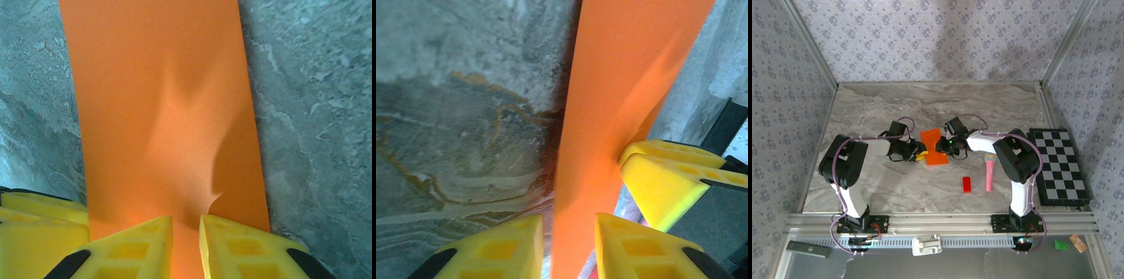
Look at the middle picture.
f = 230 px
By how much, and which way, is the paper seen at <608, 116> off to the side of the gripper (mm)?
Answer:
18 millimetres to the right, more or less.
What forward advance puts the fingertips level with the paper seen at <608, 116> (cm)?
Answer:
I'd say 2.6 centimetres.
